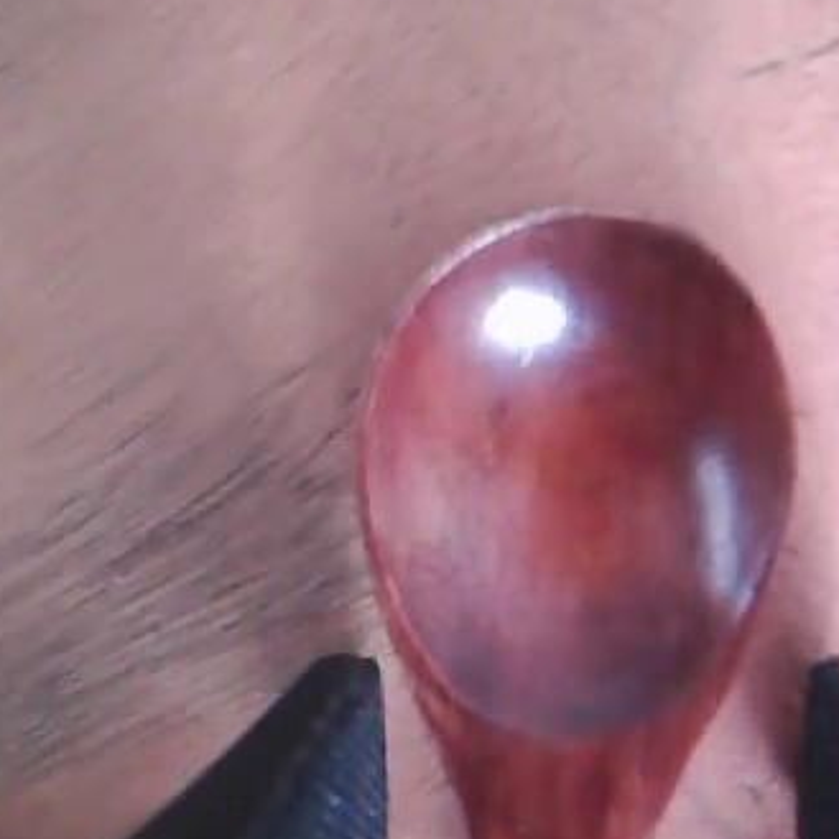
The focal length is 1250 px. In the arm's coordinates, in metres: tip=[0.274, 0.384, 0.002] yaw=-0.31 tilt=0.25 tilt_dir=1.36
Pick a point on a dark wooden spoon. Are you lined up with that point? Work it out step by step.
Dark wooden spoon: at (575, 478)
Where the gripper would land: (605, 751)
Error right in the picture ≈ -0.003 m
Error up in the picture ≈ 0.027 m
Picture right, in the arm's axes = (cos(yaw), sin(yaw)) = (cos(-0.31), sin(-0.31)) = (0.952, -0.305)
Picture up, in the arm's axes = (-sin(yaw), cos(yaw)) = (0.305, 0.952)
Move = error right · picture right + error up · picture up = -0.003 · (0.952, -0.305) + 0.027 · (0.305, 0.952) = (0.005, 0.027) m
Goal = tip + move = (0.274, 0.384) + (0.005, 0.027) = (0.279, 0.411) m
Distance to move = √(0.005² + 0.027²) = 0.027 m
Lined up (within 0.02 m)? 0.027 ≥ 0.02, so no
